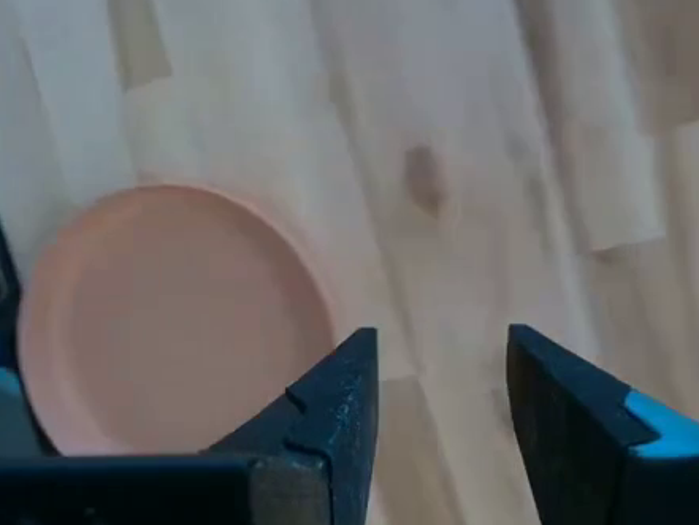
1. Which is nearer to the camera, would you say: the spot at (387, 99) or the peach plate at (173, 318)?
Closer: the spot at (387, 99)
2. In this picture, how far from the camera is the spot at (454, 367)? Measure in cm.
26.9 centimetres, roughly.
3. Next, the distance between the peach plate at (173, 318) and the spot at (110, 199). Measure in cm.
Looks like 7.5 centimetres.
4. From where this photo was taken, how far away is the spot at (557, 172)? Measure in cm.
The camera is 24.5 centimetres from the spot at (557, 172).
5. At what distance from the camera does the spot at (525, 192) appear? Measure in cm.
25.0 centimetres or so.
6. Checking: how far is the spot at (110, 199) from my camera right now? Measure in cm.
It's about 30.1 centimetres away.
